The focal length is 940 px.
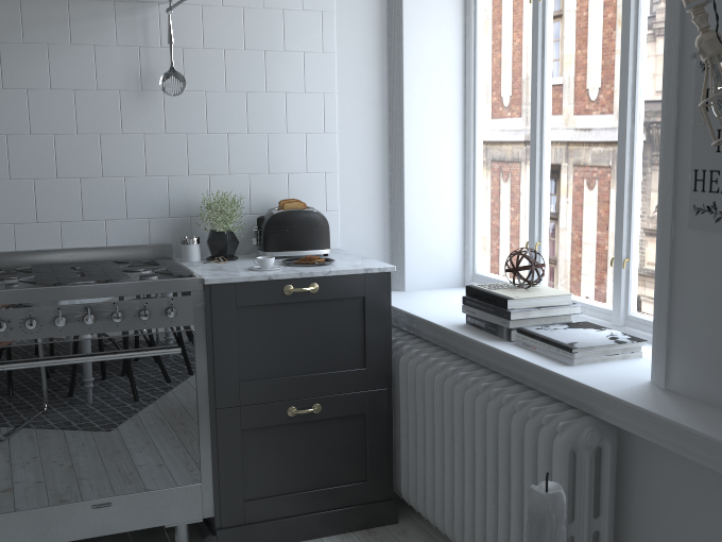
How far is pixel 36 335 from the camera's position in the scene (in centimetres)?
316

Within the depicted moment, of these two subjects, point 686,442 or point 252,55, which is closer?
point 686,442

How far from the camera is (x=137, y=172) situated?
380 centimetres

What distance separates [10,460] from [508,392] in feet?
5.45

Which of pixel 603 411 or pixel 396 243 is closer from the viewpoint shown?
pixel 603 411

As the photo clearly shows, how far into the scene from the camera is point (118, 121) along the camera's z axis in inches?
148

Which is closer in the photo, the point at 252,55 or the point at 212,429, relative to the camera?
the point at 212,429

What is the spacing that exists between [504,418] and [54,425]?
1510mm

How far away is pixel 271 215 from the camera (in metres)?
3.83

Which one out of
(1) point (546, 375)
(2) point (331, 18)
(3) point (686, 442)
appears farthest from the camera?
(2) point (331, 18)

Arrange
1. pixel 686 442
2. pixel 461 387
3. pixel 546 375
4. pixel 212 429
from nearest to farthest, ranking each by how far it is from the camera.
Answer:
1. pixel 686 442
2. pixel 546 375
3. pixel 461 387
4. pixel 212 429

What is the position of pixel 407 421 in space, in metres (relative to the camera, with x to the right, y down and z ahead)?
(0.18, 0.58, 3.64)

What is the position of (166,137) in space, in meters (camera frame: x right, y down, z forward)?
(-0.77, -0.53, 3.82)

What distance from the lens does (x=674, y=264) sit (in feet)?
8.08

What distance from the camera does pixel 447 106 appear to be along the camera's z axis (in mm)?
4155

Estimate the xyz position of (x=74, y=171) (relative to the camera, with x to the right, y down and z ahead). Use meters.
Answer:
(-1.10, -0.38, 3.72)

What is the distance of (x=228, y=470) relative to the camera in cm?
344

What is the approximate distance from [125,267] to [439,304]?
4.15 ft

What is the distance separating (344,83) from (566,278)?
1289mm

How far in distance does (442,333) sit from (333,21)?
1.44 metres

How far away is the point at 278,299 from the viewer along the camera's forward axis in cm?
343

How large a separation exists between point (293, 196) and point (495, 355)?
1.32 metres

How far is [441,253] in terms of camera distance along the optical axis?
13.9 ft
